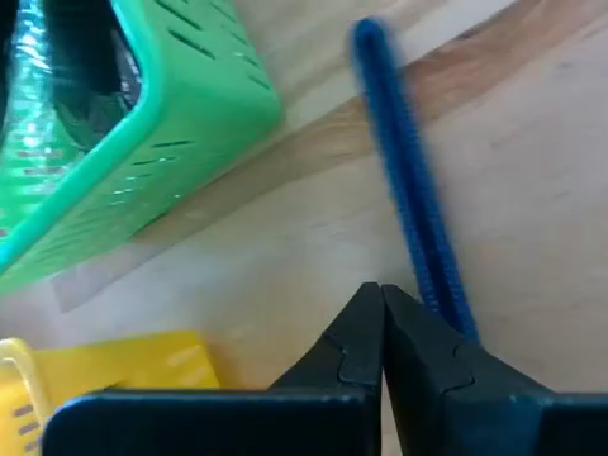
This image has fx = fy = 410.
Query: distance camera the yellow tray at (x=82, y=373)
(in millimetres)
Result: 106 mm.
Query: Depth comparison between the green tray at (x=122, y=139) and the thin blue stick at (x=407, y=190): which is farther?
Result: The thin blue stick.
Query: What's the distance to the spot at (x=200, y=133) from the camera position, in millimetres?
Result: 98 mm.
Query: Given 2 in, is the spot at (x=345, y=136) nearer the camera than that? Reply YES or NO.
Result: NO.
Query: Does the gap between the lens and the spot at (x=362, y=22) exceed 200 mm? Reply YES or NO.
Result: NO.
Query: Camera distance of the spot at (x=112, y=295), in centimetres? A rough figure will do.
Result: 17 cm.
